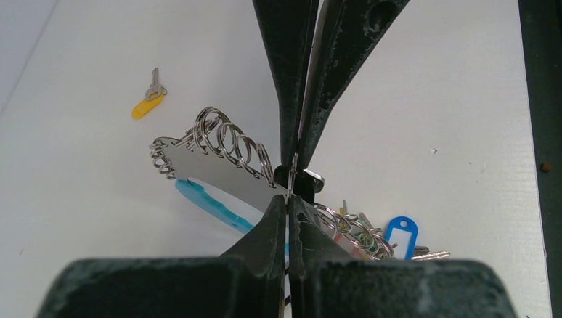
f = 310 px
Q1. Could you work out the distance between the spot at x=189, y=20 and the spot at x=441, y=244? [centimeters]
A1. Approximately 40.4 centimeters.

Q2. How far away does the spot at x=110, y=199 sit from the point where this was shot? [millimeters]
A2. Depth: 362 millimeters.

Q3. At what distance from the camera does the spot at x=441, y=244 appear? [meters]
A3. Looks like 0.227 meters.

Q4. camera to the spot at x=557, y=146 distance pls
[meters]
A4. About 0.235 meters.

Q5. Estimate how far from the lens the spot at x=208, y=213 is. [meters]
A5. Around 0.309 meters.

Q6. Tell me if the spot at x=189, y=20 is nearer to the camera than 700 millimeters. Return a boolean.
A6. True

